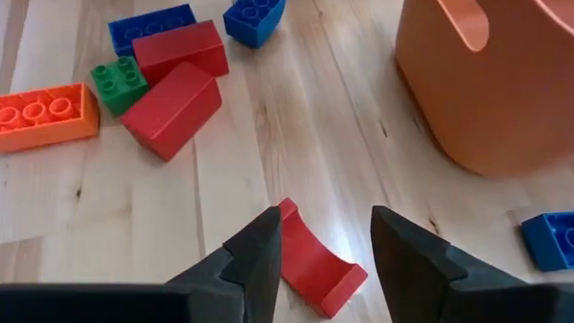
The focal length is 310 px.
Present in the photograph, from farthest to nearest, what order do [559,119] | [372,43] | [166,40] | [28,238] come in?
[372,43] > [166,40] > [28,238] > [559,119]

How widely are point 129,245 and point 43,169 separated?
85 mm

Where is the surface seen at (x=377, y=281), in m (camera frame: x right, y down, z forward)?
(0.054, 0.071, 0.182)

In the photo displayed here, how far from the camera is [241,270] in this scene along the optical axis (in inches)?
2.50

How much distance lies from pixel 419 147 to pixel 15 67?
31.9 cm

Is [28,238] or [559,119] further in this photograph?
[28,238]

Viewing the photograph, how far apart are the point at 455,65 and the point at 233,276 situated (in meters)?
0.176

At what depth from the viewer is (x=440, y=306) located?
0.060 metres

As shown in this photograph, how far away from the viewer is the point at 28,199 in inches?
7.89

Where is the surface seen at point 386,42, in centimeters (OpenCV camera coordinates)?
(8.8, -10.4, 27.3)

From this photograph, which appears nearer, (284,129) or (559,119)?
(559,119)

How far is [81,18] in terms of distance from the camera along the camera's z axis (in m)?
0.278

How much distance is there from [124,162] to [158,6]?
161 mm

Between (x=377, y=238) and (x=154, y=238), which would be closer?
(x=377, y=238)

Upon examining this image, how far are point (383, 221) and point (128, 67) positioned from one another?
216mm

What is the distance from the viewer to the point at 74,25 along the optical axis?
27.4 centimetres

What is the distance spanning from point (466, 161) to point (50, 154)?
0.282 meters

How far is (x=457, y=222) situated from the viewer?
0.655ft

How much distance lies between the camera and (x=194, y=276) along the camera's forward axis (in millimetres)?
61

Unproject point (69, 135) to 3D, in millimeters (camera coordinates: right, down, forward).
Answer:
(-147, -18, 213)

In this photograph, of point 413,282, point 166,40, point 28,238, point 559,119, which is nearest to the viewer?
point 413,282

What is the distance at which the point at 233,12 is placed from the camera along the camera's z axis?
0.255 meters

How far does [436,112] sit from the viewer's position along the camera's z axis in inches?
8.29
